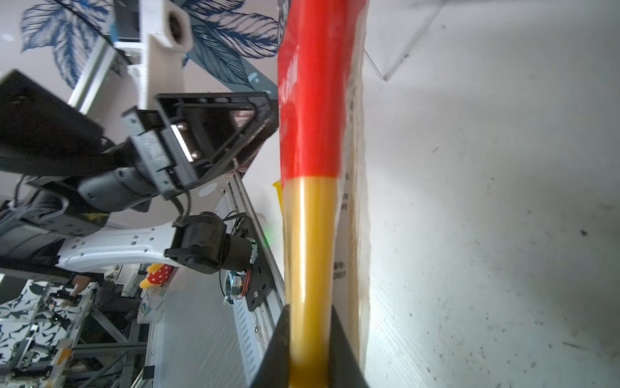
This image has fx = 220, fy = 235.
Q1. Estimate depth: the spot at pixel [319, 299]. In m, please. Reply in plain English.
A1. From the lens, the spot at pixel [319, 299] is about 0.063 m away.

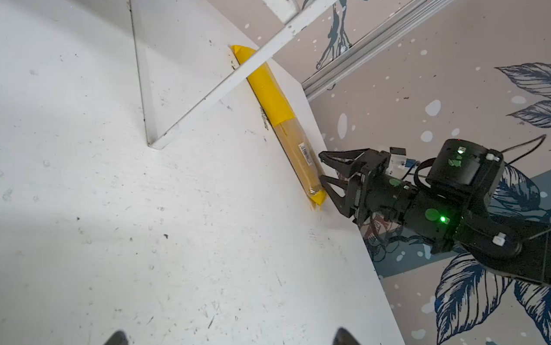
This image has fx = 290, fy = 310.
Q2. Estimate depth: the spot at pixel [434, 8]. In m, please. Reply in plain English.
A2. From the lens, the spot at pixel [434, 8] is about 0.755 m away.

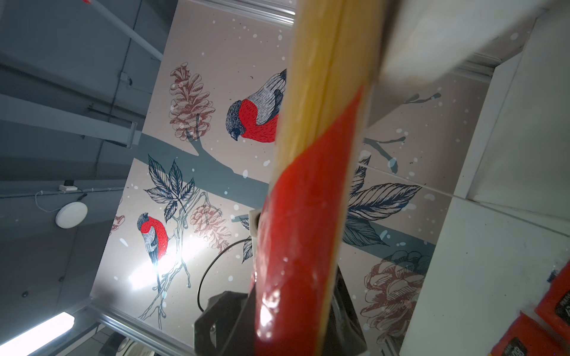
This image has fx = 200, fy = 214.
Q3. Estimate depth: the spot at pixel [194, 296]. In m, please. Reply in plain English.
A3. From the lens, the spot at pixel [194, 296] is about 0.648 m away.

